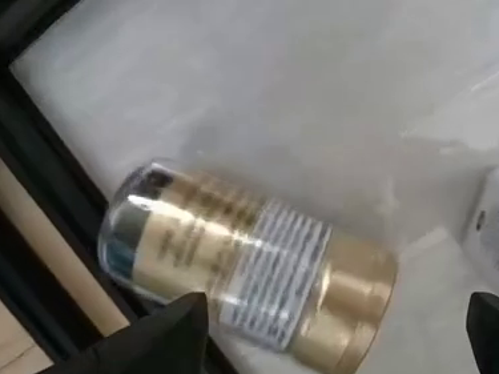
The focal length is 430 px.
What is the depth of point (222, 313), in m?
0.160
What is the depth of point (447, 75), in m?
0.189
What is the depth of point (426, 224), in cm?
20.9
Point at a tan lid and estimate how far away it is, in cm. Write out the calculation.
Position in the image: (345, 302)
Edges: (321, 373), (369, 244)
Size in pixels = sqrt((369 - 321)^2 + (373 - 244)^2) = 138 px
Actual size ≈ 5.4 cm
Distance = focal length * actual size / size in pixels = 430 * 5.4 / 138 = 16.8 cm
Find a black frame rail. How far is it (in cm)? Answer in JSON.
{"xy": [35, 169], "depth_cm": 20.8}
